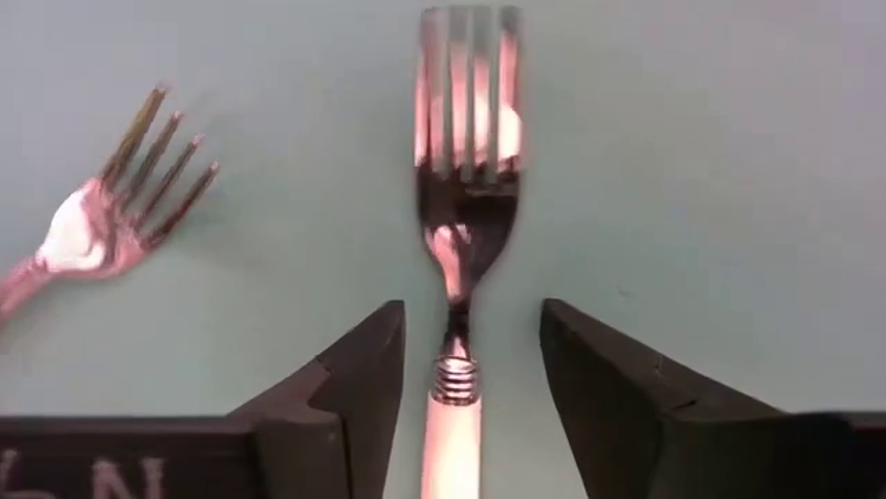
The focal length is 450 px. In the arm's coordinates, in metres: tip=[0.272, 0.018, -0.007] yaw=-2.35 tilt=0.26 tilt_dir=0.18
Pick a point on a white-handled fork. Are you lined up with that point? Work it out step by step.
White-handled fork: at (468, 208)
Where the gripper would land: (487, 311)
Error right in the picture: about -0.003 m
Error up in the picture: about 0.028 m
Picture right, in the arm's axes = (cos(yaw), sin(yaw)) = (cos(-2.35), sin(-2.35)) = (-0.703, -0.711)
Picture up, in the arm's axes = (-sin(yaw), cos(yaw)) = (0.711, -0.703)
Move = error right * picture right + error up * picture up = -0.003 * (-0.703, -0.711) + 0.028 * (0.711, -0.703) = (0.022, -0.018) m
Goal = tip + move = (0.272, 0.018) + (0.022, -0.018) = (0.294, 0.000) m
Length of the move = sqrt(0.022^2 + (-0.018)^2) = 0.028 m
Lined up (within 0.02 m)? 0.028 >= 0.02, so no
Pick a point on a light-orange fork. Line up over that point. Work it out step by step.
Light-orange fork: at (112, 208)
Where the gripper would land: (487, 311)
Error right in the picture: about -0.103 m
Error up in the picture: about 0.025 m
Picture right, in the arm's axes = (cos(yaw), sin(yaw)) = (cos(-2.35), sin(-2.35)) = (-0.703, -0.711)
Picture up, in the arm's axes = (-sin(yaw), cos(yaw)) = (0.711, -0.703)
Move = error right * picture right + error up * picture up = -0.103 * (-0.703, -0.711) + 0.025 * (0.711, -0.703) = (0.090, 0.056) m
Goal = tip + move = (0.272, 0.018) + (0.090, 0.056) = (0.362, 0.074) m
Length of the move = sqrt(0.090^2 + 0.056^2) = 0.106 m
Lined up already (within 0.02 m)? 0.106 >= 0.02, so no
